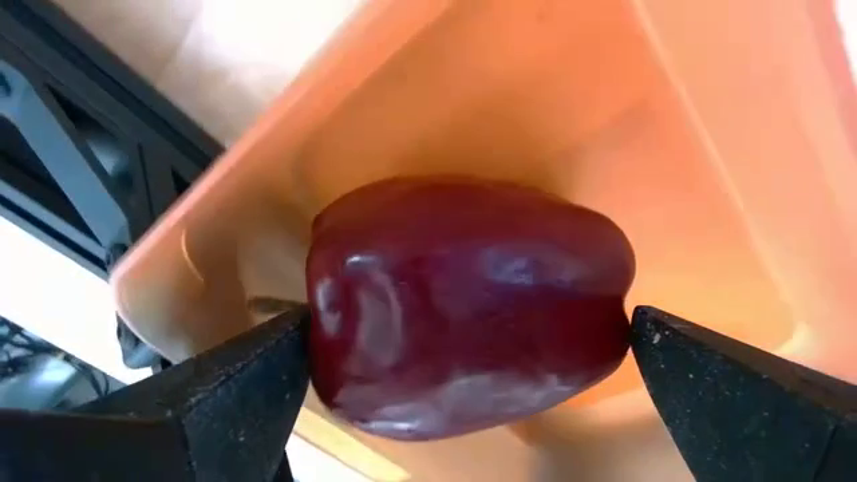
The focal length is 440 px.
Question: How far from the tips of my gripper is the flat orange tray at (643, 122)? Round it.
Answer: roughly 0.08 m

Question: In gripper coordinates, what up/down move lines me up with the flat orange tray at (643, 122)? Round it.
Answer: up 0.05 m

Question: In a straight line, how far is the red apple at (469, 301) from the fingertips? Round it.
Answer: roughly 0.02 m

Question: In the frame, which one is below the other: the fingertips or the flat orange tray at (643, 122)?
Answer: the fingertips

